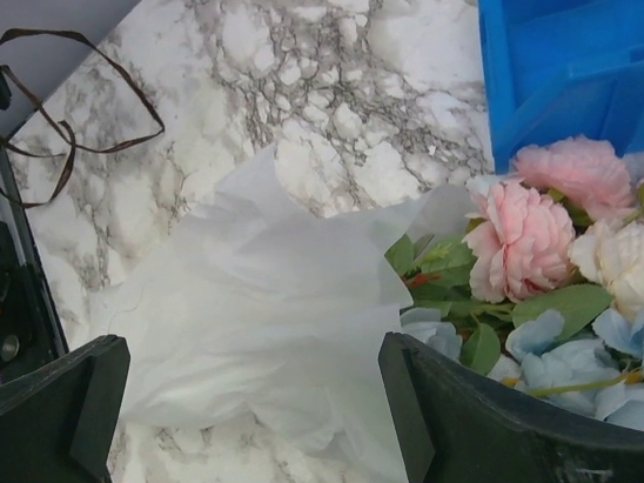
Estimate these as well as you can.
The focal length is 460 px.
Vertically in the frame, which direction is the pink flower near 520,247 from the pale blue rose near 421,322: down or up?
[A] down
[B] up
[B]
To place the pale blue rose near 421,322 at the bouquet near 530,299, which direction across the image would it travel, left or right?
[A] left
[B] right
[B]
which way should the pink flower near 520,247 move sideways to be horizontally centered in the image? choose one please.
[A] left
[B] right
[A]
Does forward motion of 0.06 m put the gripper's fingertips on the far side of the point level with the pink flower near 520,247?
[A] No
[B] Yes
[A]
